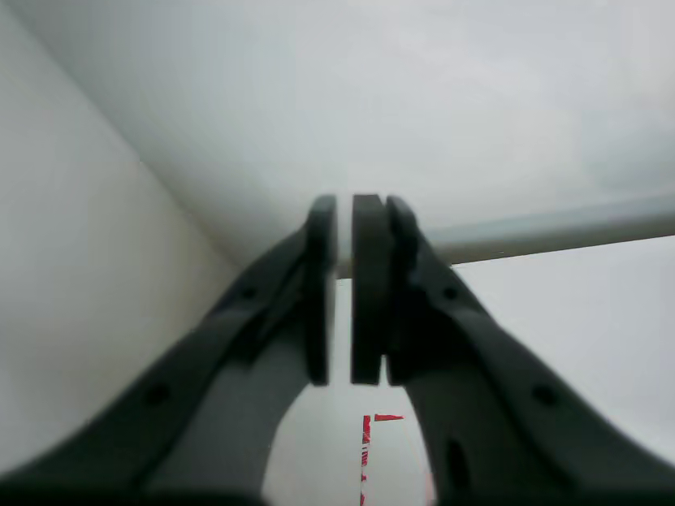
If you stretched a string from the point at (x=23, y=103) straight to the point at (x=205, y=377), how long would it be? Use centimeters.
50.6 centimeters
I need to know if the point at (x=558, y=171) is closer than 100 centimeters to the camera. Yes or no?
yes
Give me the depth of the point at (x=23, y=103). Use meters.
0.446 meters
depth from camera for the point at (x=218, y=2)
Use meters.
0.419 meters
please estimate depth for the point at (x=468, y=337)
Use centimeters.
7.4 centimeters
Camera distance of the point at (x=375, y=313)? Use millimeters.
93 millimeters
